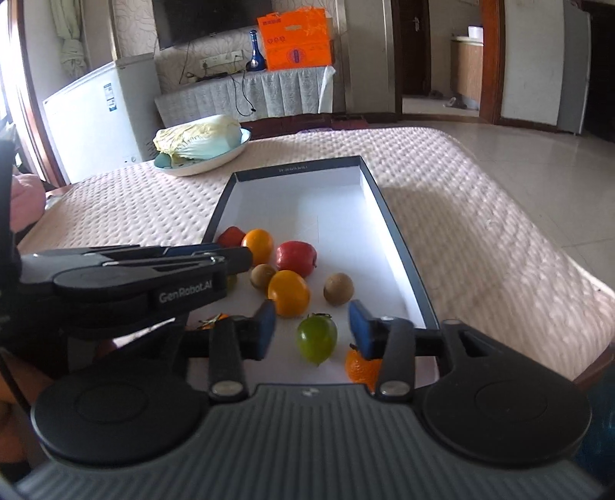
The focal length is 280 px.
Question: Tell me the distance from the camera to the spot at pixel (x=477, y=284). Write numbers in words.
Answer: Twenty-two centimetres.

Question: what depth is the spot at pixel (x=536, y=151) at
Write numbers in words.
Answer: One hundred sixty-six centimetres.

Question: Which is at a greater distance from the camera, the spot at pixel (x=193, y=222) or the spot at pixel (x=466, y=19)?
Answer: The spot at pixel (x=466, y=19).

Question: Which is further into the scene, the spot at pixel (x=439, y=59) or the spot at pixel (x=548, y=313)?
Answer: The spot at pixel (x=439, y=59).

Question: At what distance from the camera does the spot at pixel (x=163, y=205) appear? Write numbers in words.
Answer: Forty-one centimetres.

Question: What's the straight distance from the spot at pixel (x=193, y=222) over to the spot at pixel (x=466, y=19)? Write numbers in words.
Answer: Three hundred eighty centimetres.

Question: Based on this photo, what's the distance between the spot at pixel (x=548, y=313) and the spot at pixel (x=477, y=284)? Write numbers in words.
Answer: Eight centimetres.

